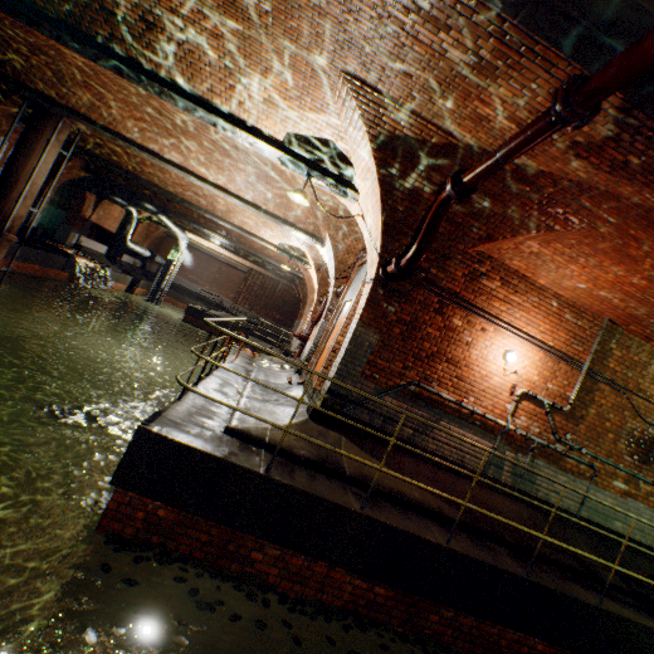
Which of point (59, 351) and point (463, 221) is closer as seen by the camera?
point (463, 221)

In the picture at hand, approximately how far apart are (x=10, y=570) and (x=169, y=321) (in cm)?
3154

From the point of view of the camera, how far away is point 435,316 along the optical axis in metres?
7.29

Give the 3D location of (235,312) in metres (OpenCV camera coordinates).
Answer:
(-6.87, -1.13, 31.38)

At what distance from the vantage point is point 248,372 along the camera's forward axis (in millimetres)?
11262

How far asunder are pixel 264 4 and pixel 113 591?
22.0 ft

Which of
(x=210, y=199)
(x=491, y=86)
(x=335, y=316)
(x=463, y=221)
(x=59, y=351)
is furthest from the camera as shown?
(x=59, y=351)

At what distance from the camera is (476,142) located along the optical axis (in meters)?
5.02

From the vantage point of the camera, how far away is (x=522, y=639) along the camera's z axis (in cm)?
520

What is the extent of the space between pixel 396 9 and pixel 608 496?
29.9 ft

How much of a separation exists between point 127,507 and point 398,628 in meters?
3.59

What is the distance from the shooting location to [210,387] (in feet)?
25.0

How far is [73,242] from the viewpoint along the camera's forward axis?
82.3 ft

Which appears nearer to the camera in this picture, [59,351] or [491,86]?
[491,86]

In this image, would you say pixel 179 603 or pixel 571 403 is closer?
pixel 179 603

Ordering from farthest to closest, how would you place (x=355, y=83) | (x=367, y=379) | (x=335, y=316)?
(x=335, y=316) → (x=367, y=379) → (x=355, y=83)

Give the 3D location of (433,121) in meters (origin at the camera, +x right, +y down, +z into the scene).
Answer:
(1.36, -2.60, 5.03)

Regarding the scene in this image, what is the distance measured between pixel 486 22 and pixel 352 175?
3903 mm

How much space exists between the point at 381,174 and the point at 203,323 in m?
24.9

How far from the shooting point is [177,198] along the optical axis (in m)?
16.4

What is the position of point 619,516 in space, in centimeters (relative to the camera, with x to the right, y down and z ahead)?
(601, 387, 785)

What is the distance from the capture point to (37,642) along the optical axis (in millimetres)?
6619

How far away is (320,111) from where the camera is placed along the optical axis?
19.4 ft
